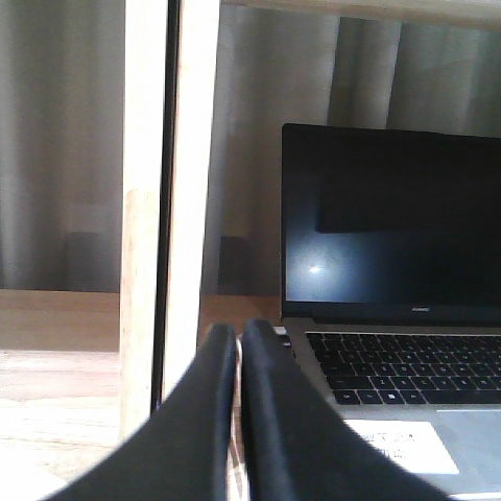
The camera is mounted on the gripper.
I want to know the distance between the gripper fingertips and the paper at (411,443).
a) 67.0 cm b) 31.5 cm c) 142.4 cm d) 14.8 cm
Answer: b
